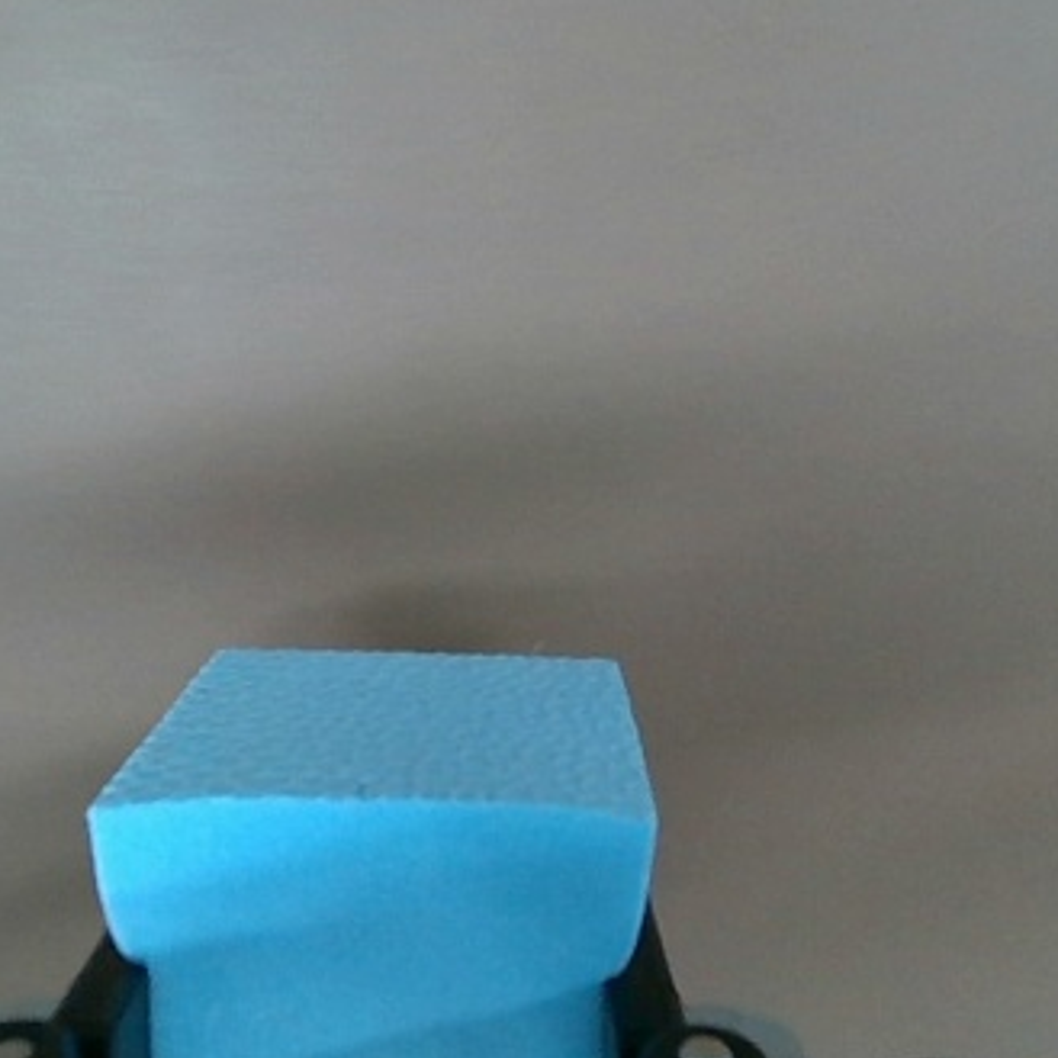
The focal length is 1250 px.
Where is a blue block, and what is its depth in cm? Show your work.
Location: (374, 860)
Opposite edges: (117, 939), (631, 939)
Size in the image = 631 - 117 = 514 px
Actual size ~ 5.6 cm
Depth = focal length * actual size / size in the image = 1250 * 5.6 / 514 = 13.6 cm
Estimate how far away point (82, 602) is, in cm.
26.6
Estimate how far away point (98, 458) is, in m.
0.263
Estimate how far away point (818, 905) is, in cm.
30.7
